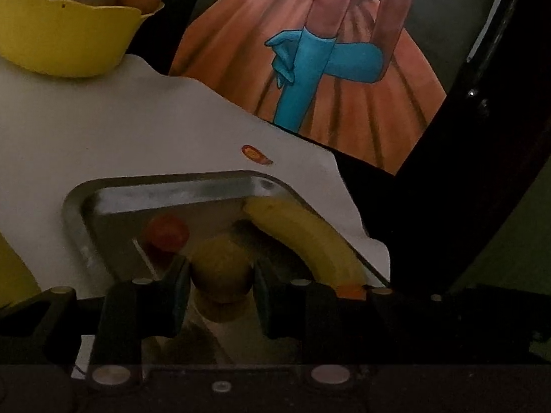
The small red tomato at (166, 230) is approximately 2.7 cm in width.
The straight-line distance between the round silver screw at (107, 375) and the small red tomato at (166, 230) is 17.5 cm.
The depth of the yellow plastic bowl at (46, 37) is 32.0 cm.
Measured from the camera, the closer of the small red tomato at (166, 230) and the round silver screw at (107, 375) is the round silver screw.
